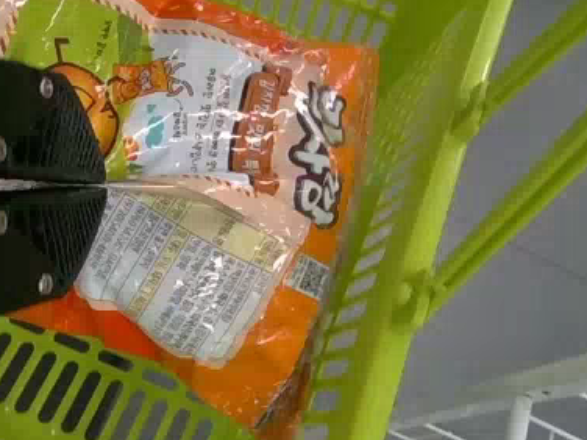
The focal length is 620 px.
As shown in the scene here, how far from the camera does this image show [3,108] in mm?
132

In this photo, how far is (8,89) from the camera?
133 mm

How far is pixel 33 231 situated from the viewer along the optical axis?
144 mm

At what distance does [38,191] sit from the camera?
0.151 meters

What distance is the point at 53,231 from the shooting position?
5.93 inches

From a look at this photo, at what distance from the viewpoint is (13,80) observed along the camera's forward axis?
0.438 feet

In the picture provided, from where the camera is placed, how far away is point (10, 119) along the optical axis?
0.135 meters
